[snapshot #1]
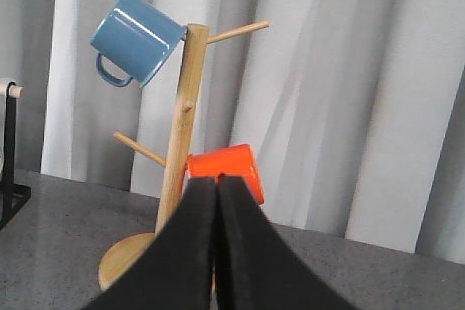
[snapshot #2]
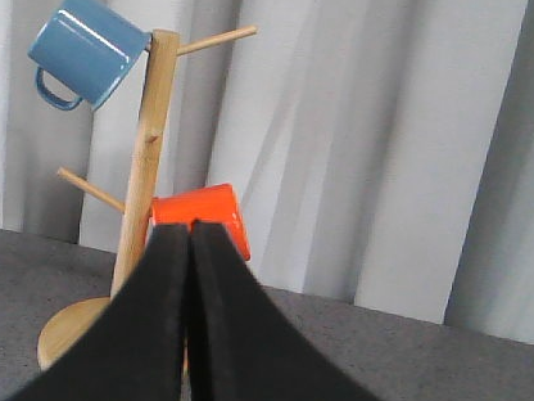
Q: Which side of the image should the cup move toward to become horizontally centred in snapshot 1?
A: Right.
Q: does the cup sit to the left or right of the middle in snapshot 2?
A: Left.
